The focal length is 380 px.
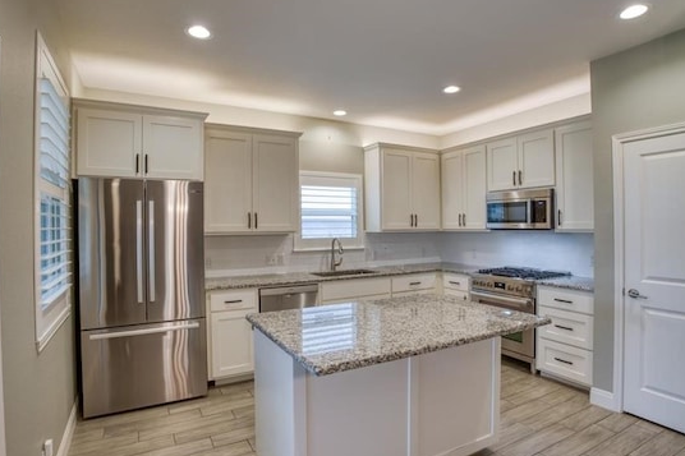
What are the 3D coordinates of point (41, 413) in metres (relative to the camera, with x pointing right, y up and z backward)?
(-1.54, -0.95, -1.94)

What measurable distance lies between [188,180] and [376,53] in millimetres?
1898

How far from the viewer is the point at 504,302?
3998mm

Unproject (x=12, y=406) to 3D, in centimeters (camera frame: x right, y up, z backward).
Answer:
(-131, -71, -150)

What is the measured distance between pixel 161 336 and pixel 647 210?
390 cm

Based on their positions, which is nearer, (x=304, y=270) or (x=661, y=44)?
(x=661, y=44)

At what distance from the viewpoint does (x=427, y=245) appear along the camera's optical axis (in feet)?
18.3

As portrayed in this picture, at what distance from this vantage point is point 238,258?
4160 millimetres

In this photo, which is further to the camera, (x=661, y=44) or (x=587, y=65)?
(x=587, y=65)

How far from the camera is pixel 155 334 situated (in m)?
3.16

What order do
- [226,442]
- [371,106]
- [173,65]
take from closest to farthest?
[226,442], [173,65], [371,106]

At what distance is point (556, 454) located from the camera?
8.29ft

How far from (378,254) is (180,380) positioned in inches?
111

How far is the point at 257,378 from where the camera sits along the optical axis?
7.62 ft

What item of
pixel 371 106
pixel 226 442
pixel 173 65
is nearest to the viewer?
pixel 226 442

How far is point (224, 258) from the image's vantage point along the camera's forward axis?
4082 mm

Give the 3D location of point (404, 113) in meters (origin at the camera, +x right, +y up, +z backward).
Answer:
(0.74, 1.39, -4.64)

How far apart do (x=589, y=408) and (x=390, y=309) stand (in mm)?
2005

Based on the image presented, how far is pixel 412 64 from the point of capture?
3240 millimetres

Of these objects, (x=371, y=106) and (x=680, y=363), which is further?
(x=371, y=106)

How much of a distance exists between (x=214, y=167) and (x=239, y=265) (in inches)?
42.9

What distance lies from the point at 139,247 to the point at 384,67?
2.52 metres

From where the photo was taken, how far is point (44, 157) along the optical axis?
206 centimetres
